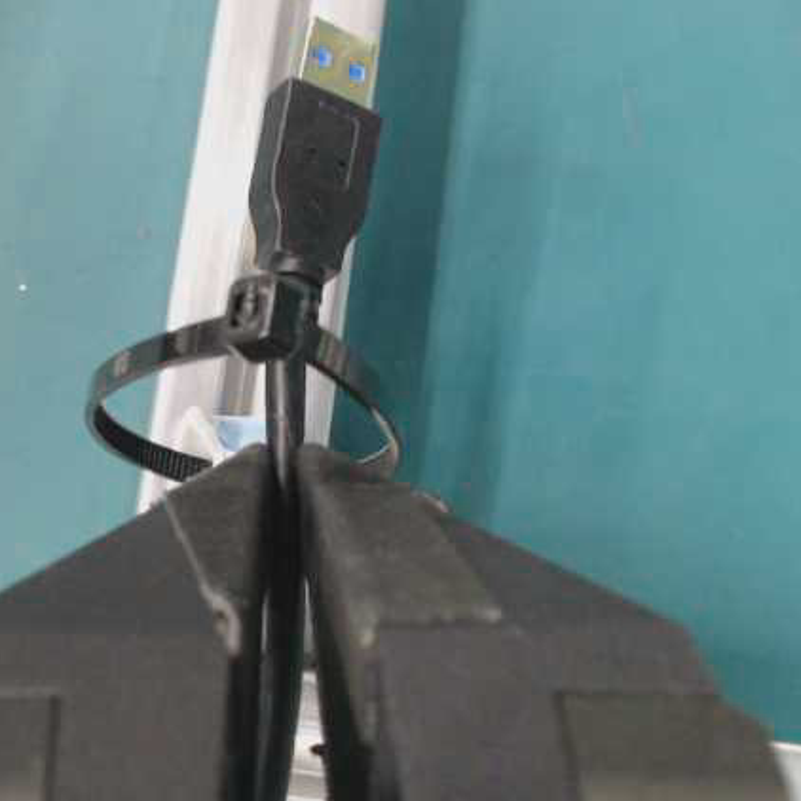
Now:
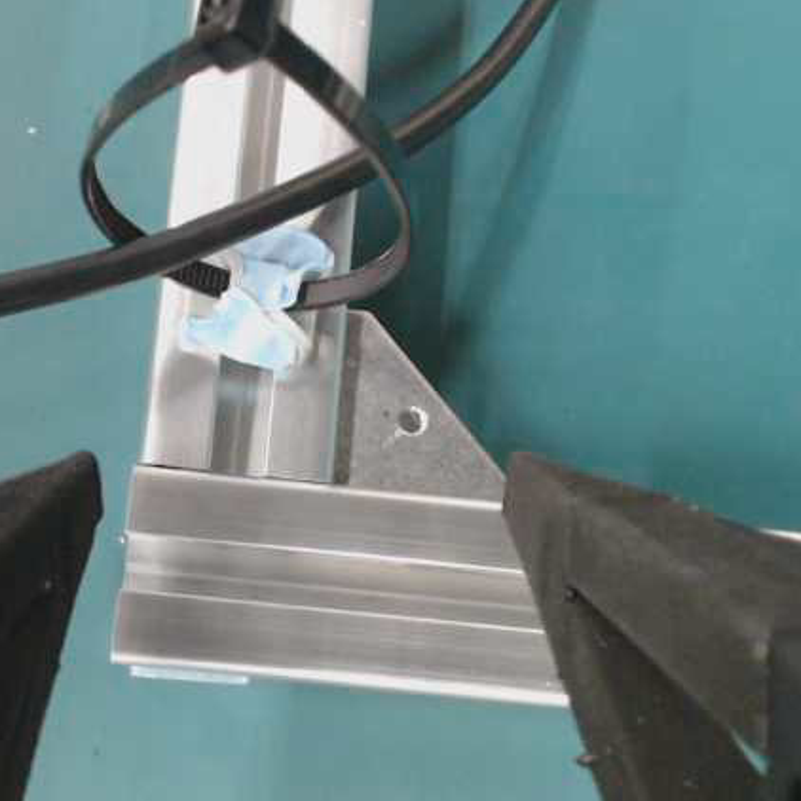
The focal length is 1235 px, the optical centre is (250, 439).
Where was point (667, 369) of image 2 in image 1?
[622, 551]
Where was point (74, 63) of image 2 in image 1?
[66, 220]
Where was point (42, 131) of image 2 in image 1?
[34, 287]
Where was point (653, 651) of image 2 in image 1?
on the gripper
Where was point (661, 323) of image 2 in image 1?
[618, 506]
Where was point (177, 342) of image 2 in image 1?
hidden
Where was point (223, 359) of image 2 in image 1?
hidden
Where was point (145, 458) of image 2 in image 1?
hidden
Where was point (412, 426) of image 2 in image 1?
hidden
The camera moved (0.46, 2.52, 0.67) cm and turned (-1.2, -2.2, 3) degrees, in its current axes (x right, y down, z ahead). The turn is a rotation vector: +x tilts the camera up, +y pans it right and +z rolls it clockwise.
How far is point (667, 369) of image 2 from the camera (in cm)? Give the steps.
Same point in image 1: (622, 551)
Lens distortion: small
Without the rotation = (622, 551) rotated by (1.2, 2.2, -3) degrees = (678, 505)
Shift in y = 505 − 369 = 136 px
Pixels from centre = 505 − 439 = 66 px
Depth = (focal length × move down − pixels from centre × move ahead) / shift = (1235 × 2.52 − 66 × 0.67) / 136 = (3112.2 − 44.22) / 136 = 3067.98 / 136 = 22.6 cm
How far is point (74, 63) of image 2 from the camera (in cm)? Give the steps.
Same point in image 1: (66, 220)
Lens distortion: small
Without the rotation = (66, 220) rotated by (1.2, 2.2, -3) degrees = (102, 203)
Shift in y = 203 − 63 = 140 px
Pixels from centre = 203 − 439 = -236 px
Depth = (focal length × move down − pixels from centre × move ahead) / shift = (1235 × 2.52 − (-236) × 0.67) / 140 = (3112.2 − (-158.12)) / 140 = 3270.32 / 140 = 23.4 cm
